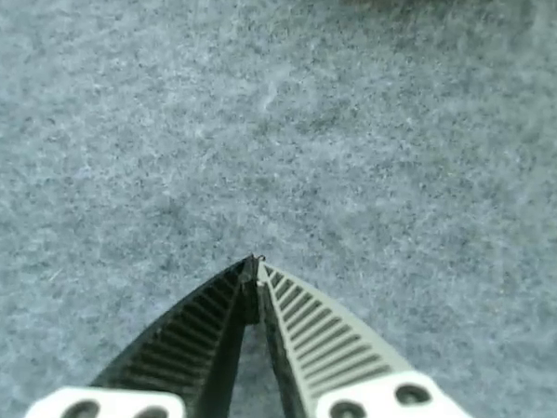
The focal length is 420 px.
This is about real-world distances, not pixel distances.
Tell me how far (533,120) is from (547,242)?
3.9 centimetres

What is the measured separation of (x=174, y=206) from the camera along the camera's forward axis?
0.435ft

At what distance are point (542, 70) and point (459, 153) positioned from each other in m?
0.040

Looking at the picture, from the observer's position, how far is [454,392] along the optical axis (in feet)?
0.413

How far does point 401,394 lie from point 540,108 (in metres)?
0.109

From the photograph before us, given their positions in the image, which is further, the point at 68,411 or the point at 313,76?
the point at 313,76

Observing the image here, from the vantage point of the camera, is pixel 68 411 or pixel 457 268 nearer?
pixel 68 411

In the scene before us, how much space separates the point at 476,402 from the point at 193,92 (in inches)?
5.10

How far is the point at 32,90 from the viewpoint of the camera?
0.137 metres

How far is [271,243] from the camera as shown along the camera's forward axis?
13.1 centimetres

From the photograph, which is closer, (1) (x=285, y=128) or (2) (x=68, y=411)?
(2) (x=68, y=411)

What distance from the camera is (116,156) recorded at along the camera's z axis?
13.4cm

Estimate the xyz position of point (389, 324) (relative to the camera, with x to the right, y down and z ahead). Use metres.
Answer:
(0.034, 0.035, 0.128)

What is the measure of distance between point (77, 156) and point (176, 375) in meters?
0.083

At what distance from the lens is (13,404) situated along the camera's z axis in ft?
0.413

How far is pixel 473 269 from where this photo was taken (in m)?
0.130

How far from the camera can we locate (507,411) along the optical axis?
125 mm

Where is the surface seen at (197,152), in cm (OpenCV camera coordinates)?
(-2.6, -1.8, 13.4)

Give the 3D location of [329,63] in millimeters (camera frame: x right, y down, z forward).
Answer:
(17, -48, 138)

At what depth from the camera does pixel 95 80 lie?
0.137 meters

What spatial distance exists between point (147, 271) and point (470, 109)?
0.115 meters
